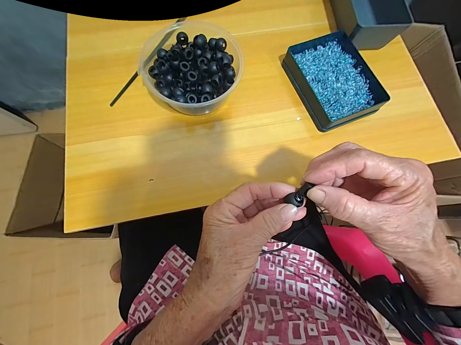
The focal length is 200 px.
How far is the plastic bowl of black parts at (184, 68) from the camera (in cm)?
31.0
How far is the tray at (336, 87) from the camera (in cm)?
32.8
